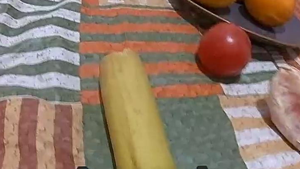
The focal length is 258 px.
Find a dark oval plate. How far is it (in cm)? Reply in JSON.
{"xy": [275, 26], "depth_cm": 26.8}
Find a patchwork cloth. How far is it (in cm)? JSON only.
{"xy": [18, 89], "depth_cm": 17.3}
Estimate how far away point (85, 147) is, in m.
0.159
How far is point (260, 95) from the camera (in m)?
0.217
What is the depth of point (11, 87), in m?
0.173
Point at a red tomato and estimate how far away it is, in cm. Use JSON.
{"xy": [224, 49], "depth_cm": 20.0}
